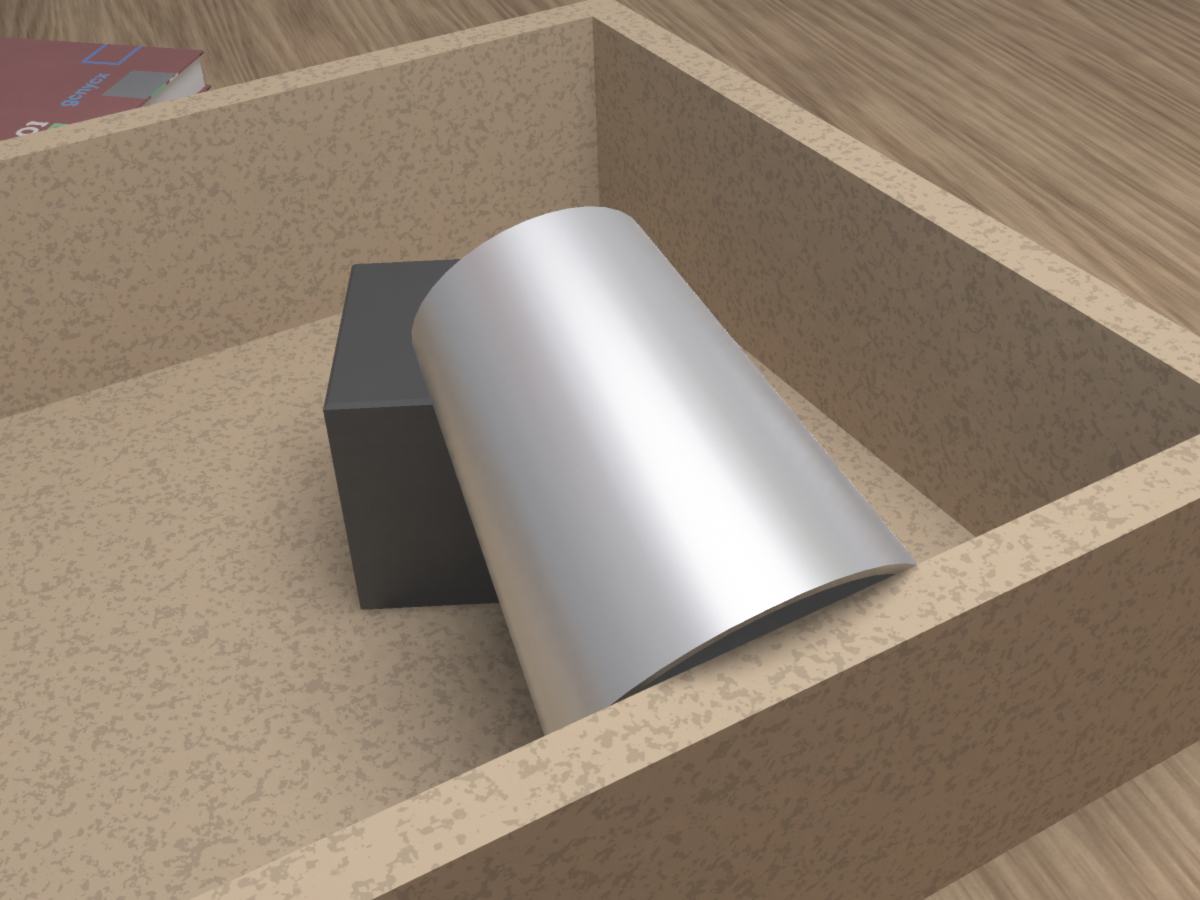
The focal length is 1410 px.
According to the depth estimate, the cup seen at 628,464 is 21.7 cm from the camera.
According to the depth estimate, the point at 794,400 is 38.3 cm from the camera.
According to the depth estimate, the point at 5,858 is 27.2 cm from the camera.
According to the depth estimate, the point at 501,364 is 23.3 cm from the camera.
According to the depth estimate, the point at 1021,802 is 26.1 cm from the camera.
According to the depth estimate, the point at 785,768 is 21.2 cm from the camera.
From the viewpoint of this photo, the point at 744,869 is 22.2 cm away.
